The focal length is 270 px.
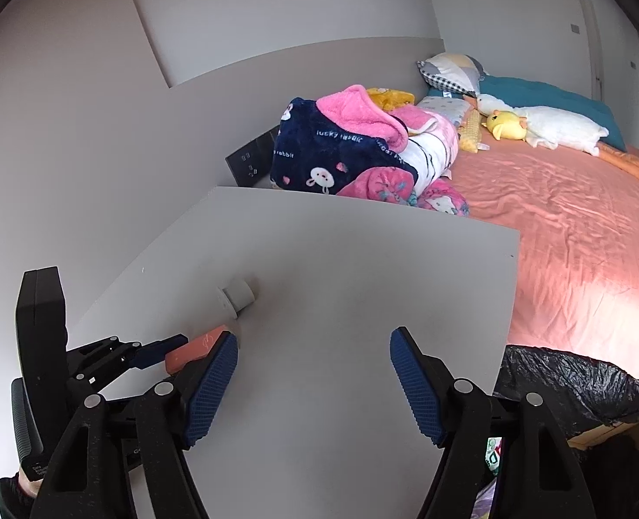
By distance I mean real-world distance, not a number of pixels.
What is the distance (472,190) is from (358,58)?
58.7cm

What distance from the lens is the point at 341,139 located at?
1.417 ft

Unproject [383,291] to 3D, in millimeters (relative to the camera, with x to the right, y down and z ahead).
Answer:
(50, 25, 205)

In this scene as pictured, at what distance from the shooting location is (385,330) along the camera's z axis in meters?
0.181

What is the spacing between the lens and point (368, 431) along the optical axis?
13.4cm

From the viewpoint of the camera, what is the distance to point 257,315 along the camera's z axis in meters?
0.222

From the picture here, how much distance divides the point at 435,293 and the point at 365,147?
30.9 centimetres

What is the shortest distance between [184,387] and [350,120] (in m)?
0.483

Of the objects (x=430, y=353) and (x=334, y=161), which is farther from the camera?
(x=334, y=161)

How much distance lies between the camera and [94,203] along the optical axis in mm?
294

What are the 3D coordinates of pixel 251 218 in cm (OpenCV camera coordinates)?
(-8.9, -5.4, 34.1)

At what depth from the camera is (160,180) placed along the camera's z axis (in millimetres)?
380

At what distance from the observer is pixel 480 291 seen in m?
0.179

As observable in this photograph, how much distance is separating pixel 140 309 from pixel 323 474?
0.281 metres

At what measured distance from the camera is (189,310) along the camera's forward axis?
9.81 inches

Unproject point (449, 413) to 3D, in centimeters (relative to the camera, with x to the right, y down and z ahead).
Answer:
(4.0, 4.7, 6.5)

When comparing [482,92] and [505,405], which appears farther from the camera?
[482,92]

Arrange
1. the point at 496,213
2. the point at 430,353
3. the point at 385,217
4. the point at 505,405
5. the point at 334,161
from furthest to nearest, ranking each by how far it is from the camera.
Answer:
the point at 496,213 > the point at 334,161 > the point at 385,217 > the point at 430,353 > the point at 505,405

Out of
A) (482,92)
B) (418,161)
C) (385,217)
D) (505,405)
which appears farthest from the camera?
(482,92)

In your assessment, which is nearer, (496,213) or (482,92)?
(496,213)

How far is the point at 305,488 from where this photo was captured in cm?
11.4

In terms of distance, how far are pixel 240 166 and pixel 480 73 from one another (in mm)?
1736

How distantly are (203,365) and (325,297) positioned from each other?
140 mm
